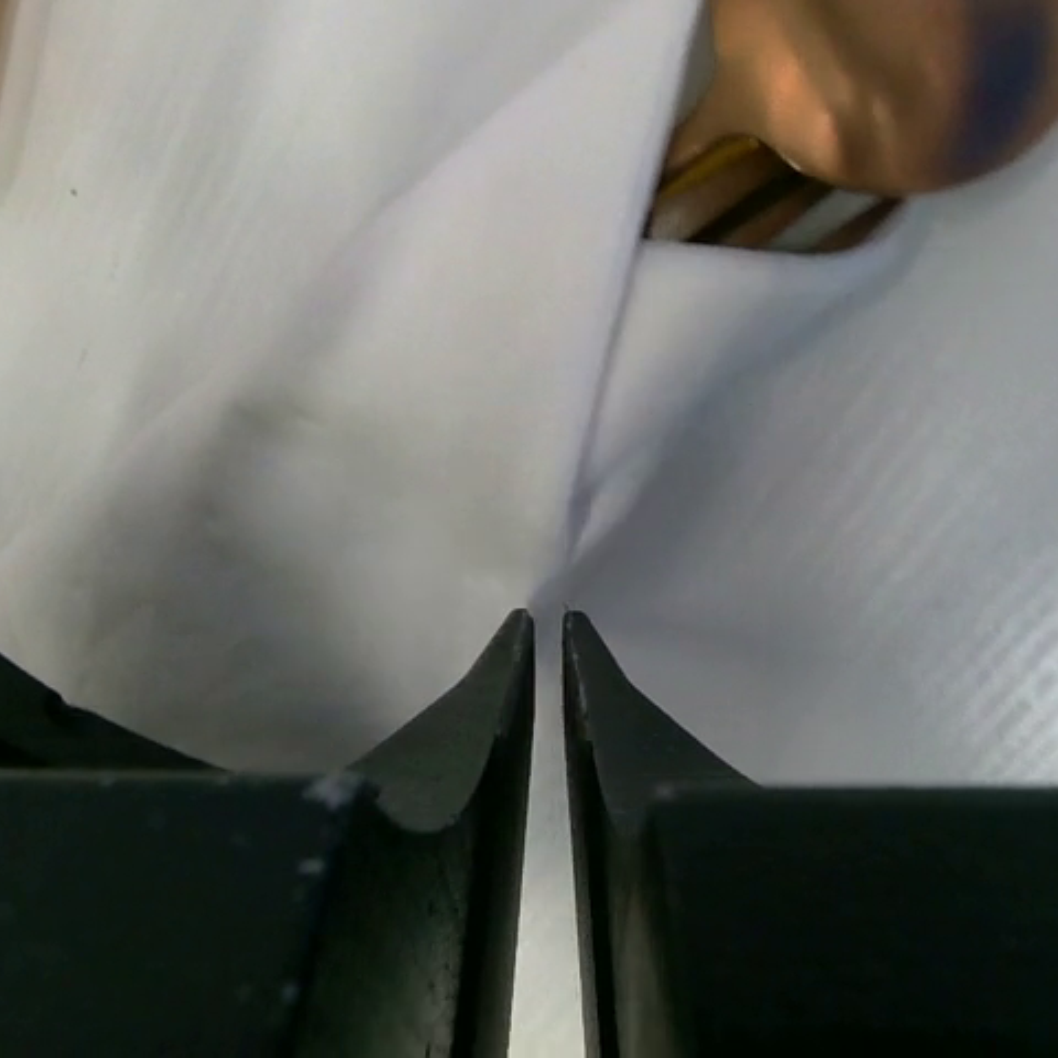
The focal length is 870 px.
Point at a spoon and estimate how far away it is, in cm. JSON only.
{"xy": [891, 100], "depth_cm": 11.5}
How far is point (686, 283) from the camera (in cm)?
13.3
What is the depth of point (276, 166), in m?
0.16
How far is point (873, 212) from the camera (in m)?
0.13
